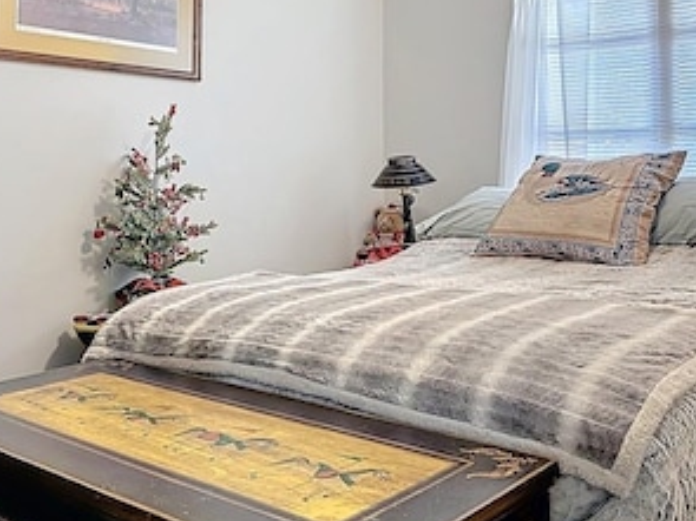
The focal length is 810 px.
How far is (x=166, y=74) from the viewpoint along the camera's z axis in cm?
331

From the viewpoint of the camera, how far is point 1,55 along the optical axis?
2803 millimetres

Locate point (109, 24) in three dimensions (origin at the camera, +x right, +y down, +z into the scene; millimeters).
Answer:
(-922, -920, 3106)

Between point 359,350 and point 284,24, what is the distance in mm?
2610

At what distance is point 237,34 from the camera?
3.60 meters

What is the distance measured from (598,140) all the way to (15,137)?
241cm

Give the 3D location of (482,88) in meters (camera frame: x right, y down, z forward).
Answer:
(0.67, -0.87, 3.97)

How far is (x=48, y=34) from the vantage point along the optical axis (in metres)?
2.93

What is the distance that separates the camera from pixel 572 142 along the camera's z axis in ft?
12.0

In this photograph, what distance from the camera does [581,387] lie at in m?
1.32

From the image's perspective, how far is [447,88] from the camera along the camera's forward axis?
4.10m

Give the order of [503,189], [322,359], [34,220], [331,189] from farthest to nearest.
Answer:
1. [331,189]
2. [503,189]
3. [34,220]
4. [322,359]

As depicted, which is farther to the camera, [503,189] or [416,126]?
[416,126]

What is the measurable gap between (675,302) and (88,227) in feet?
6.92

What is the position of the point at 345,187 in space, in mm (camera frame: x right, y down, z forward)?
(-9, -392, 4232)

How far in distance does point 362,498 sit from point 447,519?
0.13 m

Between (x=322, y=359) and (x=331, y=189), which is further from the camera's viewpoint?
(x=331, y=189)

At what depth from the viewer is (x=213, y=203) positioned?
3.56 meters

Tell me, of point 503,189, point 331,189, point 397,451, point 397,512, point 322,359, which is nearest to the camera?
point 397,512

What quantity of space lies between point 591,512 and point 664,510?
4.7 inches

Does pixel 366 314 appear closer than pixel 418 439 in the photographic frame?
No

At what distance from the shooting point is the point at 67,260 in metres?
3.05

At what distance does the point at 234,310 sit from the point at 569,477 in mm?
896
